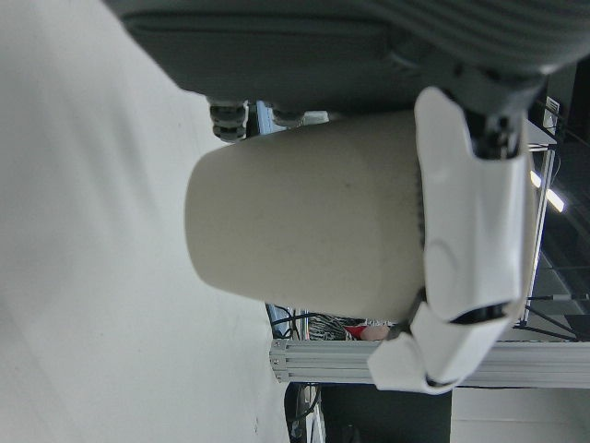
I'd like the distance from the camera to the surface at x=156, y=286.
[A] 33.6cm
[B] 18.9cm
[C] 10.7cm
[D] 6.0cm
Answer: A
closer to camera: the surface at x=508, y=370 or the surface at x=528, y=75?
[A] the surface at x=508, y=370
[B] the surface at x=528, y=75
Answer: B
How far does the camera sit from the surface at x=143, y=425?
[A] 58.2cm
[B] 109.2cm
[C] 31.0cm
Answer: C
